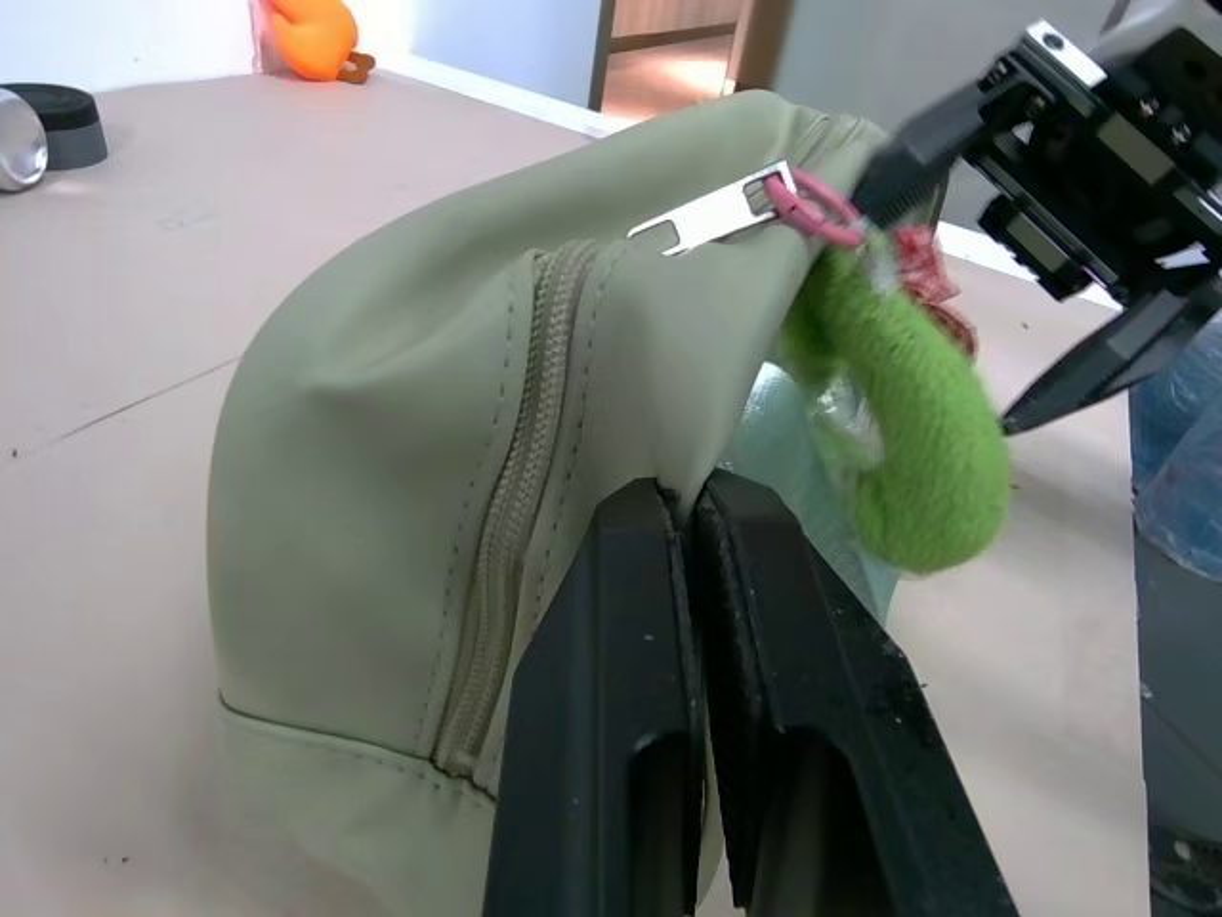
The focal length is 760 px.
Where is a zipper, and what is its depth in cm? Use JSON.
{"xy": [562, 272], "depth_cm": 10.8}
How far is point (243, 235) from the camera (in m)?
0.43
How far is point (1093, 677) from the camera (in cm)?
26.5
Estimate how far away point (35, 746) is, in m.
0.18
